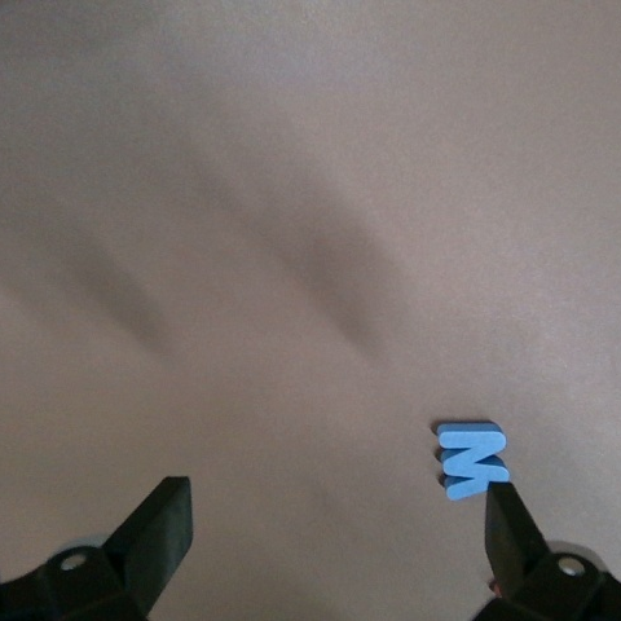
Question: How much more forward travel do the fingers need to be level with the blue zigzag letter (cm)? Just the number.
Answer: 7.3

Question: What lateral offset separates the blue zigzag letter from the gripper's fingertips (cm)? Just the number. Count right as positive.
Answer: +5.8

